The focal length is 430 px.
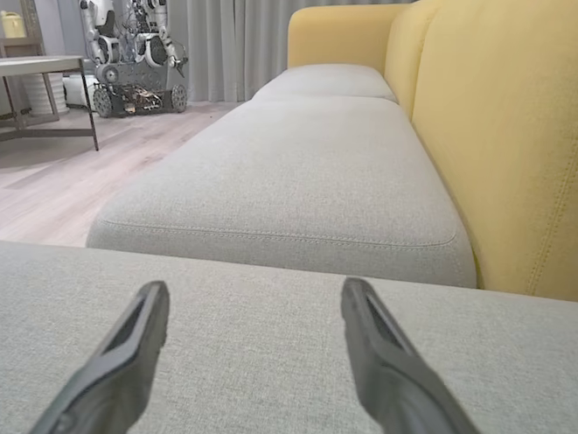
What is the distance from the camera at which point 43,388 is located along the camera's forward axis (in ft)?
0.805

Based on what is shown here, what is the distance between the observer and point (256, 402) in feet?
0.795

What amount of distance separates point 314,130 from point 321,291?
0.649 metres

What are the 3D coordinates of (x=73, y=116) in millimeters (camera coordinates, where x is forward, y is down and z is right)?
(3182, -757, -1620)

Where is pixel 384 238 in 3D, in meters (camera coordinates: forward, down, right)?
(0.573, 0.029, 0.123)

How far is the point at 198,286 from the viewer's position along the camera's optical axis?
0.373 meters

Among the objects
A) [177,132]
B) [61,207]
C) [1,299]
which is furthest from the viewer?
[177,132]

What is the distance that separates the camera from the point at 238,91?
3815 millimetres

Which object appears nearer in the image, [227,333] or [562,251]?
[227,333]

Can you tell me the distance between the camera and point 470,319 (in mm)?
338

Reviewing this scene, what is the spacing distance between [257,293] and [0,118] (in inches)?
123.76

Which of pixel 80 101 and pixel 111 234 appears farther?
pixel 80 101

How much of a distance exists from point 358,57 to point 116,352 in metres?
2.870

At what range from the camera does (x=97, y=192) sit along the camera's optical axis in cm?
168.5

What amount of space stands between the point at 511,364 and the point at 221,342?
0.635 feet

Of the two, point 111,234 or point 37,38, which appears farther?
point 37,38

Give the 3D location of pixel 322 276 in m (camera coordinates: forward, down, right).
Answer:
(0.415, 0.057, 0.031)

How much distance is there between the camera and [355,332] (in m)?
0.095

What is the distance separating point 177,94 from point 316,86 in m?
1.857

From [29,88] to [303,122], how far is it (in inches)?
109.23

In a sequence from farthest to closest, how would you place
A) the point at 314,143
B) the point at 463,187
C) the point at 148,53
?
the point at 148,53 > the point at 314,143 > the point at 463,187

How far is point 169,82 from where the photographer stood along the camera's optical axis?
3382 millimetres

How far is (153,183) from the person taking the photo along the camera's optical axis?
694mm
